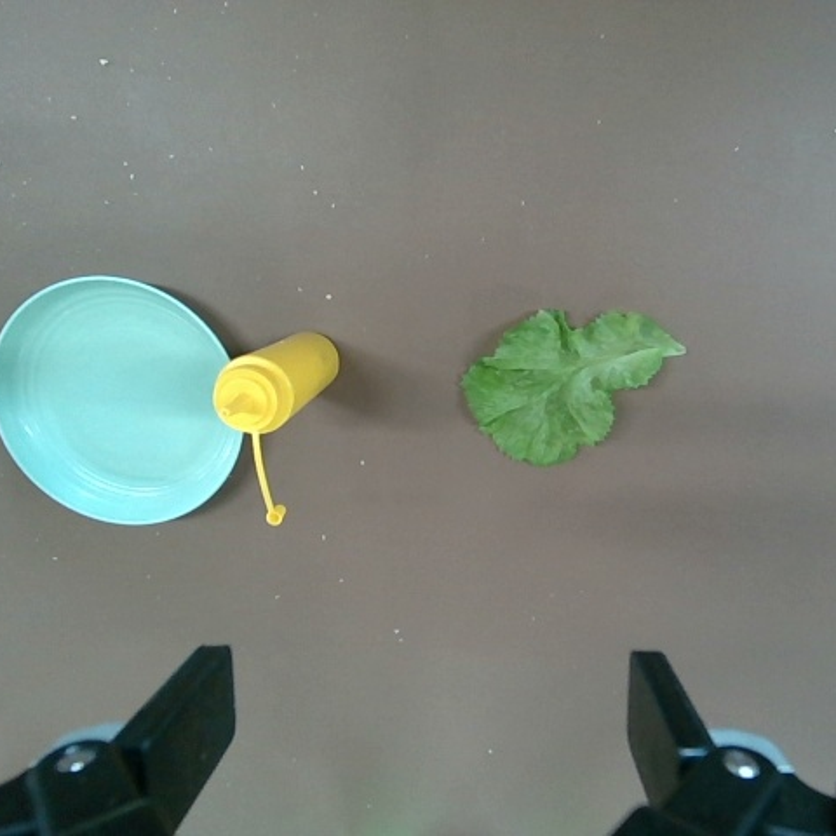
I'm wondering whether the lettuce leaf is less wide than 2 in.
No.
If you measured the lettuce leaf with a tape, what would you get along its longest side, in inches? Use a full sentence.
The longest measurement of the lettuce leaf is around 5.7 in.
Tell me which of the plate and the yellow squeeze bottle sits nearer to the lens. Use a full sentence.
Between the plate and the yellow squeeze bottle, the one more in the foreground is the yellow squeeze bottle.
From where this photo was taken, how far away is the lettuce leaf, in inches? Use a full sentence.
The lettuce leaf sits 20.9 in from the camera.
